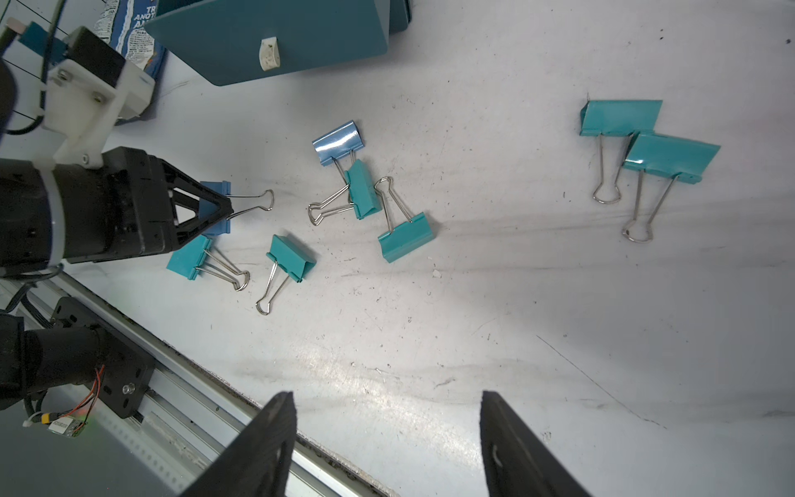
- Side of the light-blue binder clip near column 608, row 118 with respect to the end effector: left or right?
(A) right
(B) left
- (A)
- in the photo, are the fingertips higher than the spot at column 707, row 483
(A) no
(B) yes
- (B)
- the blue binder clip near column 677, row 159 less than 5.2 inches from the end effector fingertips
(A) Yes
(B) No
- (B)
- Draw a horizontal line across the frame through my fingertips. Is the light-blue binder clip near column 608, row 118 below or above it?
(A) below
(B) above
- (B)
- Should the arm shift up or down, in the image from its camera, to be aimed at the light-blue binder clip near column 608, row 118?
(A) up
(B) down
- (A)
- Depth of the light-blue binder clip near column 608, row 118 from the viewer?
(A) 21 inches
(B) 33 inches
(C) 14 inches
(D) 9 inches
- (D)
